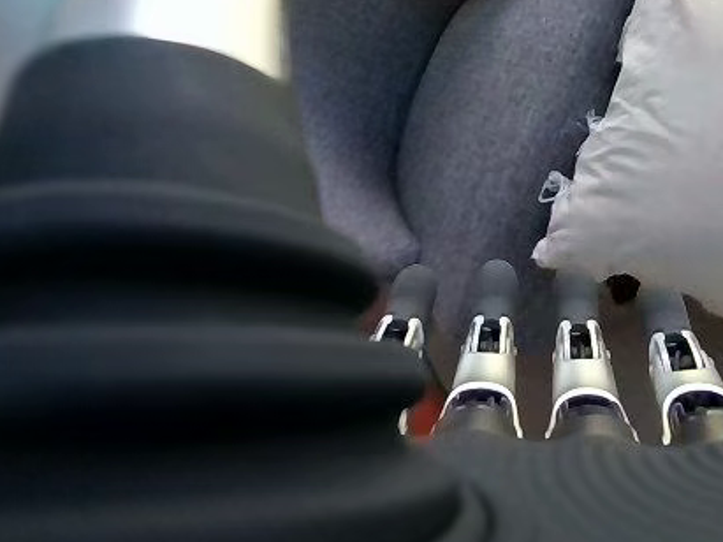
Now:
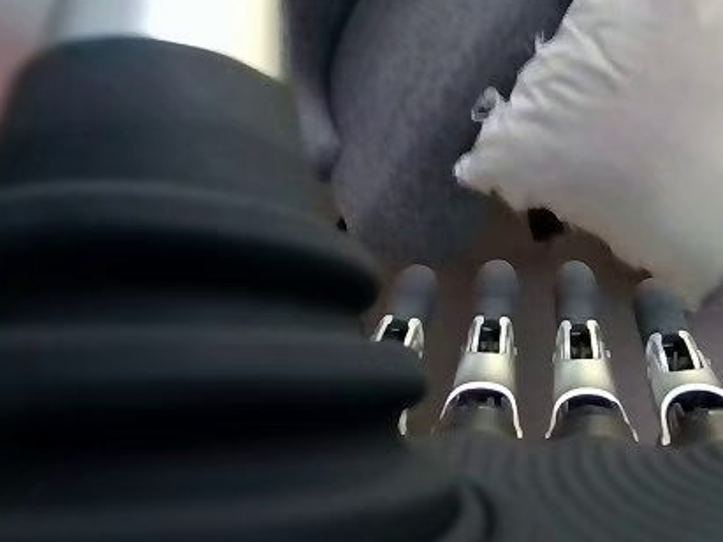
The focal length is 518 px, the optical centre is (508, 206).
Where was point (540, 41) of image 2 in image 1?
[593, 120]
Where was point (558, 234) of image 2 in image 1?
[640, 293]
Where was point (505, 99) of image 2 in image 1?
[570, 179]
